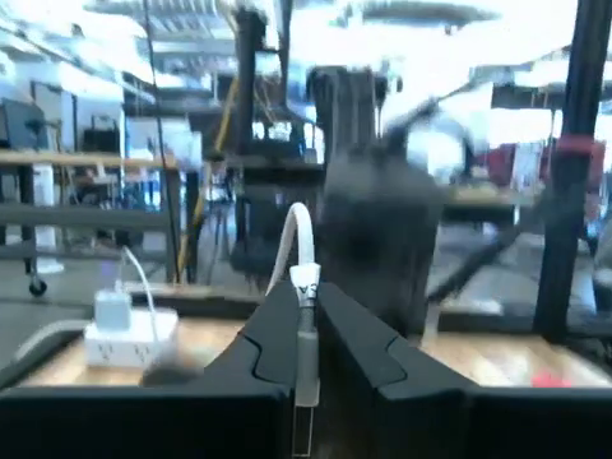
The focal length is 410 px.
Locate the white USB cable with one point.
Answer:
[305, 256]

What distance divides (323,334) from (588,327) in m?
0.762

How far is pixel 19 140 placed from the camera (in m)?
3.447

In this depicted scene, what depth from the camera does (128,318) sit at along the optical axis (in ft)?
1.624

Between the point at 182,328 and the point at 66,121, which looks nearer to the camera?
the point at 182,328

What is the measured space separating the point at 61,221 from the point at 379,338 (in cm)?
254.0

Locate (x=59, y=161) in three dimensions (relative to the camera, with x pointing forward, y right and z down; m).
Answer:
(2.155, -1.360, -0.376)

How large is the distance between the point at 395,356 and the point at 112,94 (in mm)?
4748

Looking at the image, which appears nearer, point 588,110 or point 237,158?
point 588,110

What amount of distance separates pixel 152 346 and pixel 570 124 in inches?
25.80

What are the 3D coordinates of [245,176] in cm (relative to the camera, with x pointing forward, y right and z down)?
(105.2, -15.7, -13.5)

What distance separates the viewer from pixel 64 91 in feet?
13.065

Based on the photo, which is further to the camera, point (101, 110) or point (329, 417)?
point (101, 110)

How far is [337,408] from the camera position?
3.09 inches

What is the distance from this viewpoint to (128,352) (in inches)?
18.83

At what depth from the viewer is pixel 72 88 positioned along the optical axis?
4031 mm

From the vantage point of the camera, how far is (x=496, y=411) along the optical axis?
0.120 ft

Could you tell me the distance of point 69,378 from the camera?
450 mm
